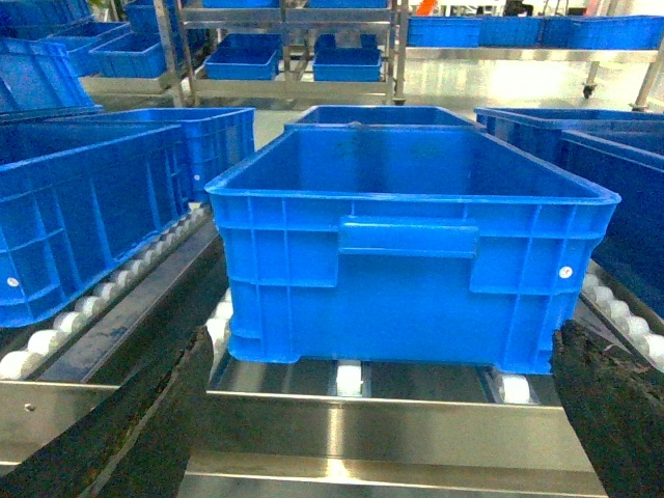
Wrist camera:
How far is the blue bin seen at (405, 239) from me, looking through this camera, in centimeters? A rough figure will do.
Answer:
30 cm
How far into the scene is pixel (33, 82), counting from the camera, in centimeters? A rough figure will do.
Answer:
92 cm
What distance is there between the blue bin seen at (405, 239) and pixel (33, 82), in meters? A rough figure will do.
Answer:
1.03 m
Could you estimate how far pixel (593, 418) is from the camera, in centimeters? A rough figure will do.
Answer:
9 cm
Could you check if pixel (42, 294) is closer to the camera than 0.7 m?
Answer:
Yes
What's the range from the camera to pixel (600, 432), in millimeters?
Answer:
84 mm
